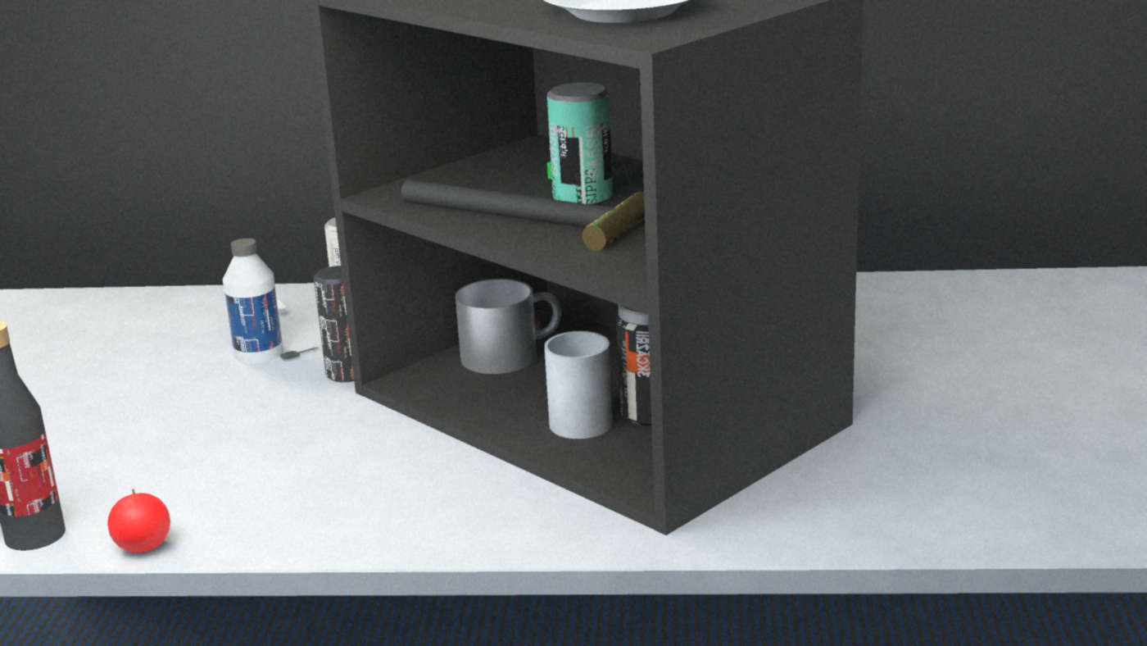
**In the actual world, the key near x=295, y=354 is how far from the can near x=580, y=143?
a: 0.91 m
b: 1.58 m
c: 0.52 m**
c

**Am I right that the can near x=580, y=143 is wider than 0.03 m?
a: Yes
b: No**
a

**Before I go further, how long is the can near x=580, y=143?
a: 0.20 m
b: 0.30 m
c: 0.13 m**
c

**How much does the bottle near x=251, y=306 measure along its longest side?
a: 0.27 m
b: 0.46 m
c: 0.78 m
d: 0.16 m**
d

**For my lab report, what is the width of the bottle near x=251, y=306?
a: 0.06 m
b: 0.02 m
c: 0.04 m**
a

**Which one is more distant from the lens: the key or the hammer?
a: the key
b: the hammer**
a

